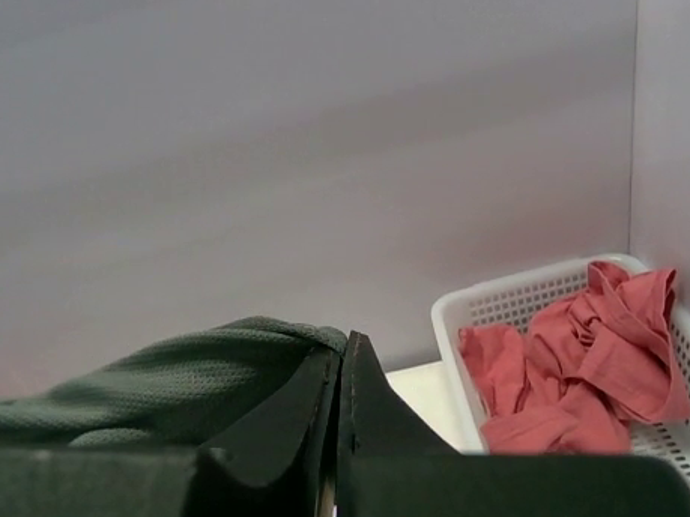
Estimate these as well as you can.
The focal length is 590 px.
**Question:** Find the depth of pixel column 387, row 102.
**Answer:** 0.614 metres.

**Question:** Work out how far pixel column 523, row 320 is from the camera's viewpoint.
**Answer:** 0.744 metres.

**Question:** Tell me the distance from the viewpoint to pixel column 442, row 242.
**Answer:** 0.711 metres.

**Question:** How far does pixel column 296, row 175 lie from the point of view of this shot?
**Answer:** 0.653 metres.

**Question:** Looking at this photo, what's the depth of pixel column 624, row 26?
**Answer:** 0.583 metres.

